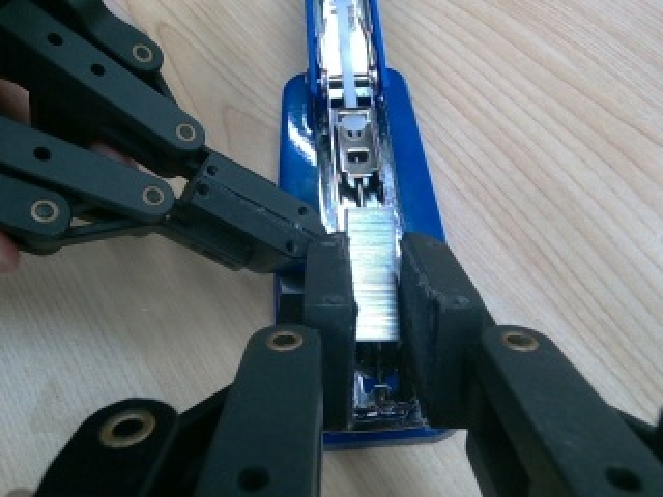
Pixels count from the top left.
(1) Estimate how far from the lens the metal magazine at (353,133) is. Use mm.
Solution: ~137 millimeters
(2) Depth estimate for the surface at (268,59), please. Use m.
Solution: ~0.192 meters
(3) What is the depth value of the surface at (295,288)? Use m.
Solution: ~0.125 meters
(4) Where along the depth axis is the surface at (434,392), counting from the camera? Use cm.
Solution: ~7.5 centimeters
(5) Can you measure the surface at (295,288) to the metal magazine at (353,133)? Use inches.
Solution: ~2.0 inches
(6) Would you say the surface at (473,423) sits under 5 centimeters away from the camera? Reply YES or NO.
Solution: NO
